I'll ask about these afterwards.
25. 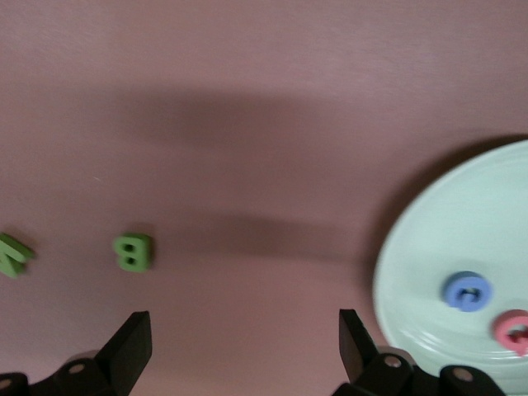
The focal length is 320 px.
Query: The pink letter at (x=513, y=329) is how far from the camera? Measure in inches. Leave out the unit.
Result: 9.7
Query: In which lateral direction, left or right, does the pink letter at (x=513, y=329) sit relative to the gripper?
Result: right
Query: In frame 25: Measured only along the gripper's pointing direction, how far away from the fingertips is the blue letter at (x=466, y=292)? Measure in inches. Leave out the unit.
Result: 2.7
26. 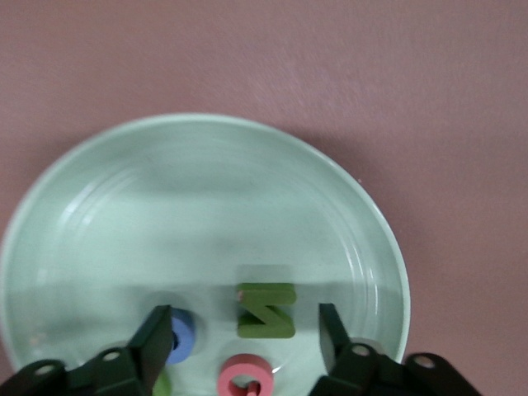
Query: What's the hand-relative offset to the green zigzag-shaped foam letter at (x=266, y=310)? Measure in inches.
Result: right 0.4, up 0.0, forward 0.2
